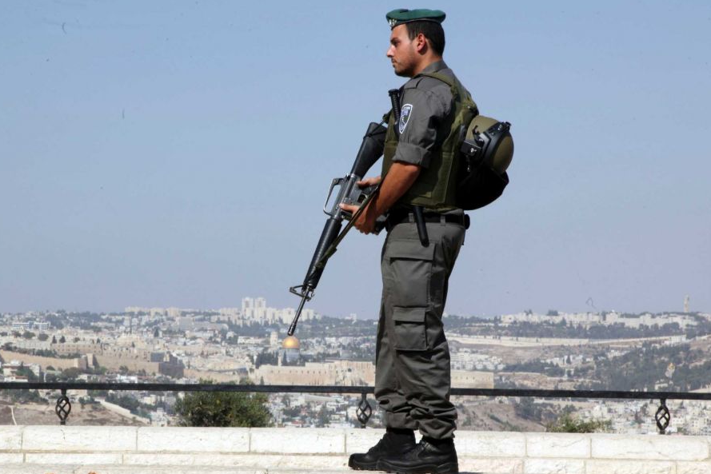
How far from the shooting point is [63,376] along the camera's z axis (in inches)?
1530

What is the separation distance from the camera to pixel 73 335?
5251cm

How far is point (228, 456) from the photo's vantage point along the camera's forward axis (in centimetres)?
744

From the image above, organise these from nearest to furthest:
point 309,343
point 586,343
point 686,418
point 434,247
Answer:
point 434,247 → point 686,418 → point 309,343 → point 586,343

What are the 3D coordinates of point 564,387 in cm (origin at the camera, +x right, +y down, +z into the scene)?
(807, 581, 4107)

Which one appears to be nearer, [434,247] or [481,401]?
[434,247]

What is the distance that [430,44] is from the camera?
5.20 metres

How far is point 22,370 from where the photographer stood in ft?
121

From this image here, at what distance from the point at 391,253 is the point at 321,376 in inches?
1313

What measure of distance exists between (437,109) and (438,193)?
406 millimetres

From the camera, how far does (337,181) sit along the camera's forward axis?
5692mm

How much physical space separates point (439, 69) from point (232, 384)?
4.55 meters

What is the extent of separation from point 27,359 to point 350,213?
38309mm

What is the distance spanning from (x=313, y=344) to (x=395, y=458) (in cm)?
3760

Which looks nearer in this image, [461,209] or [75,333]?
[461,209]

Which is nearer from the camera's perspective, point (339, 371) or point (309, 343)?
point (339, 371)

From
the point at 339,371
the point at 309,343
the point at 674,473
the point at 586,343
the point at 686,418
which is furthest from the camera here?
the point at 586,343

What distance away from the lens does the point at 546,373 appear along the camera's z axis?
4285cm

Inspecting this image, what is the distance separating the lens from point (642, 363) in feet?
138

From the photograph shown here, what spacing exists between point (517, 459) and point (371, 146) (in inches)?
114

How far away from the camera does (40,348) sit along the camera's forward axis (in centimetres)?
4588

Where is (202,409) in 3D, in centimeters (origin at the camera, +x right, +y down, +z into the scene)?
(-402, 454, 2798)

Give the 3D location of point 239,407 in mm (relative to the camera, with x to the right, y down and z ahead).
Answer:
(-3181, 4673, 29180)
